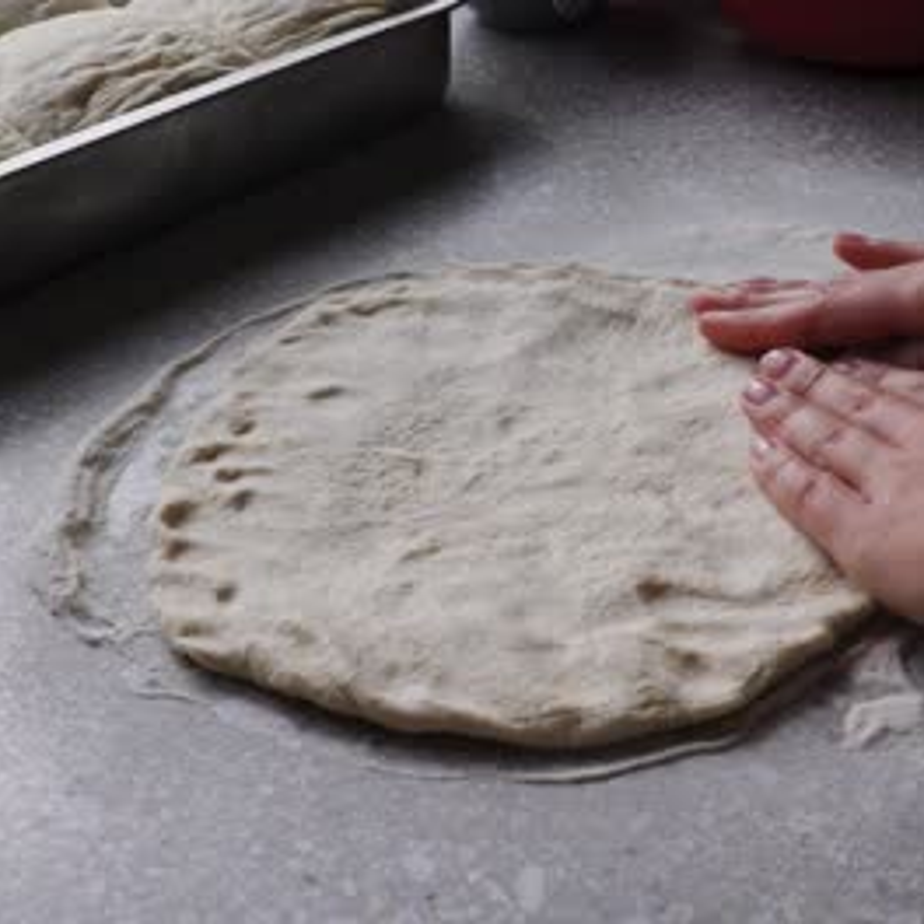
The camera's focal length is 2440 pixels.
1. Looking at this photo, what's the depth of the raw dough round at (491, 519), in m? No need to be exact.
Estimated at 1.01 metres.
2. 1.4 metres — is the spot at pixel (813, 526) closer than that to the camera? (Y/N)
Y
3. Find the distance between the spot at pixel (176, 372) and the camera. Measure in m. No need to be exact.
1.11 metres from the camera.
4. Please tell me the depth of the spot at pixel (824, 435) as seen from the camera. Measure in m. No need to be exact.
1.01 metres from the camera.
5. I'd like the distance from the camera to the spot at pixel (922, 621). Measure in m. No need to be exact.
The camera is 0.93 metres from the spot at pixel (922, 621).
6. how far is it the spot at pixel (176, 372) to the raw dough round at (491, 519)
Measure in m. No need to be exact.
Around 0.19 metres, point to point.
